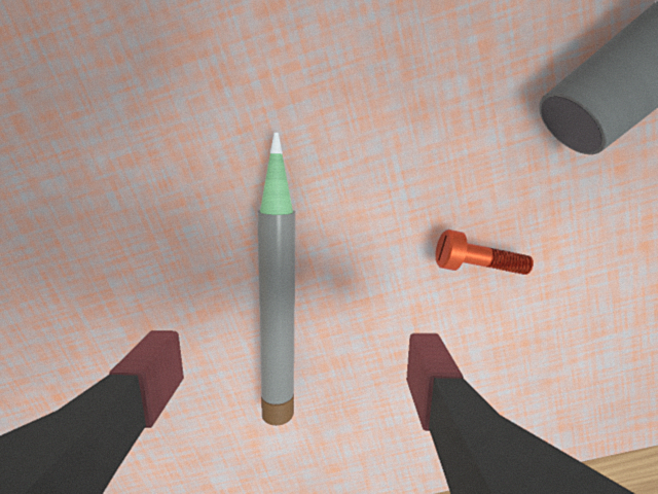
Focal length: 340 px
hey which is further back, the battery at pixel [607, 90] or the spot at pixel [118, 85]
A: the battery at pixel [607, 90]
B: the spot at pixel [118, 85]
B
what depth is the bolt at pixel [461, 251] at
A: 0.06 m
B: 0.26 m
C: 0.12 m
C
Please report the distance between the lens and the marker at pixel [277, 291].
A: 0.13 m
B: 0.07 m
A
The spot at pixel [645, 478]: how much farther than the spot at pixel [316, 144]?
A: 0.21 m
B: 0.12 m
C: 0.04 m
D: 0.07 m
C
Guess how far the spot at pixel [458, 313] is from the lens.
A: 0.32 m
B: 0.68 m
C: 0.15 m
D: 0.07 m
C
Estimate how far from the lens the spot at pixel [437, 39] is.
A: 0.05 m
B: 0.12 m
B
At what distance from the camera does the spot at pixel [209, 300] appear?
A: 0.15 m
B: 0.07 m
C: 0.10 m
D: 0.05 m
A
